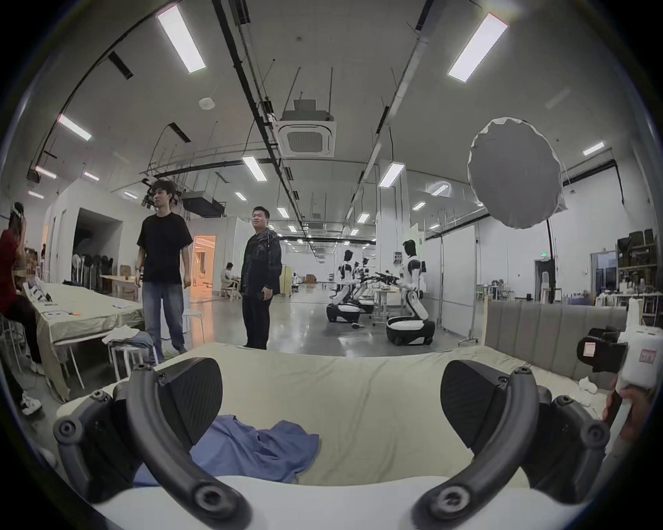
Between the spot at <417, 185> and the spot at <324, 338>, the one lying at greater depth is the spot at <417, 185>.
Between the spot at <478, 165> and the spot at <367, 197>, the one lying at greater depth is the spot at <367, 197>.
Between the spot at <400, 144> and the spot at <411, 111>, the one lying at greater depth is the spot at <400, 144>.
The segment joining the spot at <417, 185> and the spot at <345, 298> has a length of 5.93 metres.
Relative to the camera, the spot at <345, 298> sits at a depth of 4.52 metres.
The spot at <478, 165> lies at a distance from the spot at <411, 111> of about 4.46 metres.
